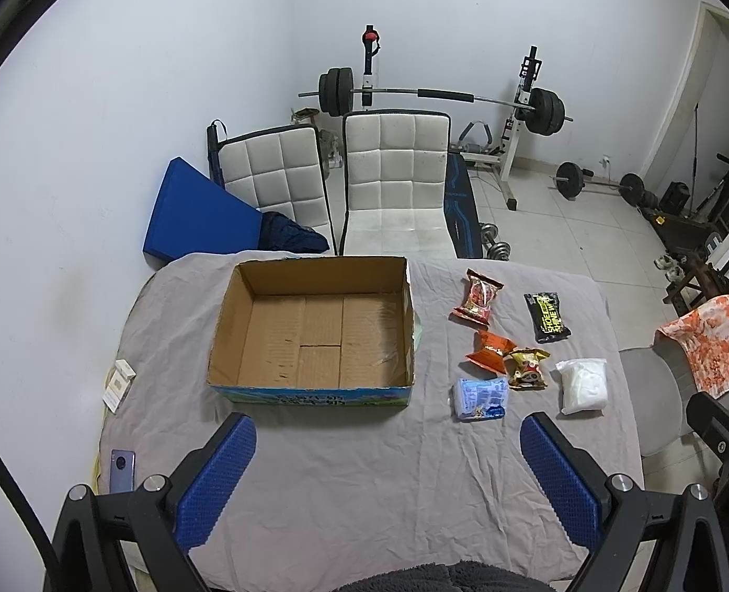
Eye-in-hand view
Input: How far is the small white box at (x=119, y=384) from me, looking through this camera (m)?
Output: That's 0.511 meters.
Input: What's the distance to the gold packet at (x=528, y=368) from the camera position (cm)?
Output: That's 51.1 centimeters.
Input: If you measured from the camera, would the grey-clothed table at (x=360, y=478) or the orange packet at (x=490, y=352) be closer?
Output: The grey-clothed table, I think.
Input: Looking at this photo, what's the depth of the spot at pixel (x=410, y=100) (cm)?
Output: I'd estimate 185.5 centimeters.
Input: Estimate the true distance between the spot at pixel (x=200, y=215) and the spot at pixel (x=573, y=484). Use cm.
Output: I'd say 97.9 centimeters.
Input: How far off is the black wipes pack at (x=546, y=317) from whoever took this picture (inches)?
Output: About 23.2 inches from the camera.
